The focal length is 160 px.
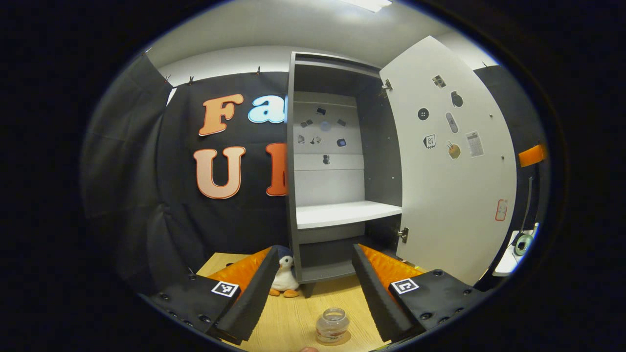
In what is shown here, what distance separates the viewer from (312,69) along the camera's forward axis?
0.472m

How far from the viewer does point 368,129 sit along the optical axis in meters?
0.675

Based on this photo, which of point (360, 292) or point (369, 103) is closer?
point (360, 292)

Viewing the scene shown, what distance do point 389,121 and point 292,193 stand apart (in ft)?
1.536

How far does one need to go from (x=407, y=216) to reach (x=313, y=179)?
1.372 feet

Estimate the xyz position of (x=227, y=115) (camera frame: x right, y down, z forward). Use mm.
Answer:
(-511, -435, 779)

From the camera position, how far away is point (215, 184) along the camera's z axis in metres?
0.743

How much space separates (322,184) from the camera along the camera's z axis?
2.257 feet

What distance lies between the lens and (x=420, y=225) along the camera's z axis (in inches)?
14.02

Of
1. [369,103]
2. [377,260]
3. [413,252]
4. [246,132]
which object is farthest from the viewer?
[246,132]

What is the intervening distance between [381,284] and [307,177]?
0.611m

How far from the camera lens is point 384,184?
0.578m

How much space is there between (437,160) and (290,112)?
0.412 metres

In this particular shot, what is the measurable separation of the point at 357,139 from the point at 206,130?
87.2 centimetres

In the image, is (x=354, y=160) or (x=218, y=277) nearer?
(x=218, y=277)

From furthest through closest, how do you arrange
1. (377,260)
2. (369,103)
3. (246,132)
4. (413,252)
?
(246,132) → (369,103) → (413,252) → (377,260)

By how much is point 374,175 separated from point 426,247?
412 millimetres

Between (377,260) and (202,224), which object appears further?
(202,224)

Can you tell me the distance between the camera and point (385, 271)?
0.088 metres

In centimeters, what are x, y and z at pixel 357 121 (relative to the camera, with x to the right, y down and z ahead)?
(24.1, -34.5, 75.5)

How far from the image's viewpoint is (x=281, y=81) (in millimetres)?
902

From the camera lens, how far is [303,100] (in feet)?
2.327

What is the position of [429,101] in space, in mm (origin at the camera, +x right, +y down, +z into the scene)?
(328, -243, 290)
